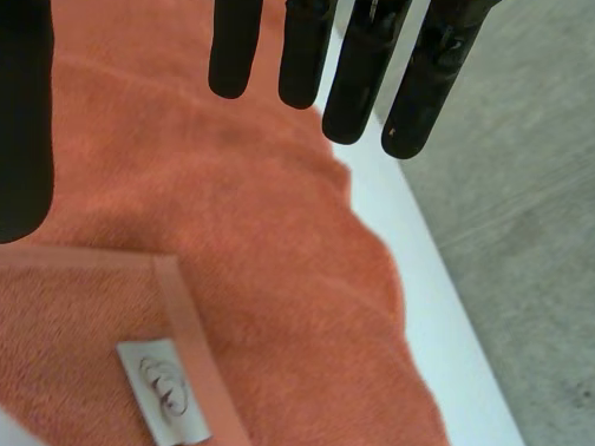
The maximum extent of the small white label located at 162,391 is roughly 5.3 cm.
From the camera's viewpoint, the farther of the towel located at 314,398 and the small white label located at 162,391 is the towel.
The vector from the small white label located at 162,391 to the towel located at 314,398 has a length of 11.6 cm.
